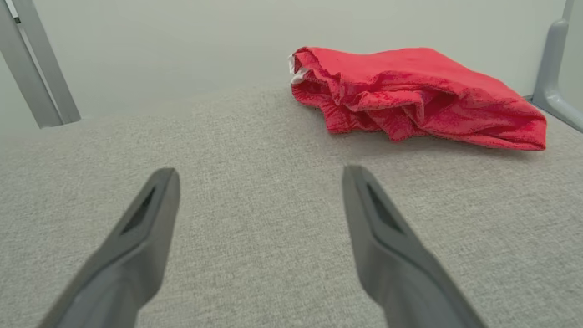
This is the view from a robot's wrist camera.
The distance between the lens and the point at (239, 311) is 21 centimeters.
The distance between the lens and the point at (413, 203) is 27 centimeters.
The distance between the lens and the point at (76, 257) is 24 centimeters.
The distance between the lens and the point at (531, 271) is 23 centimeters.
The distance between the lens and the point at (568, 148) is 32 centimeters.
